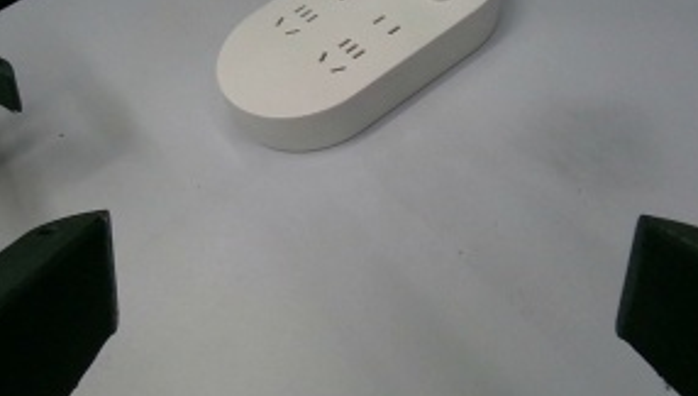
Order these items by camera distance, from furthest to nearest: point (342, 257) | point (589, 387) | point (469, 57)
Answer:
point (469, 57)
point (342, 257)
point (589, 387)

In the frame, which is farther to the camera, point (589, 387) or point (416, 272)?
point (416, 272)

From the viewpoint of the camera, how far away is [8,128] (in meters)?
0.348

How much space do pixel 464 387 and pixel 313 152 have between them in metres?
0.140

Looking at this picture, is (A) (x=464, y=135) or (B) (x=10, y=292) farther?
(A) (x=464, y=135)

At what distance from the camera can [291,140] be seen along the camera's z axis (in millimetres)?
280

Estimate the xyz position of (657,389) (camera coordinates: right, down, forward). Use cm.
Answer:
(11.1, 6.9, 20.0)

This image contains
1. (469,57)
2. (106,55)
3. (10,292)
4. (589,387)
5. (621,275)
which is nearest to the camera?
(10,292)

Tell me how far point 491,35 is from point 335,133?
0.372ft

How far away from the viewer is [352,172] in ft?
0.907

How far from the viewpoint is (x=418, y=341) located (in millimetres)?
224

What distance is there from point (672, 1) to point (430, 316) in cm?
22.6

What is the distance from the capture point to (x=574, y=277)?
227mm

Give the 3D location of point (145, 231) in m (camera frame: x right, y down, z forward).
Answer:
(-0.110, 0.018, 0.279)

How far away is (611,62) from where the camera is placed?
28.5 centimetres

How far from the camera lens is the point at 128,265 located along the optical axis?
0.885ft

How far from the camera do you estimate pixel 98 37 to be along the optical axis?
383 mm

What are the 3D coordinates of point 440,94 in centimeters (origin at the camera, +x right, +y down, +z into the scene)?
(5.0, -5.7, 29.5)

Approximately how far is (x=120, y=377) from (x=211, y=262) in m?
0.066

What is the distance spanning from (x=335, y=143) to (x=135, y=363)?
146mm

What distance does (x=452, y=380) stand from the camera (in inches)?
8.41

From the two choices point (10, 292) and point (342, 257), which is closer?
point (10, 292)

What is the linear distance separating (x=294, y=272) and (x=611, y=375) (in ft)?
0.444
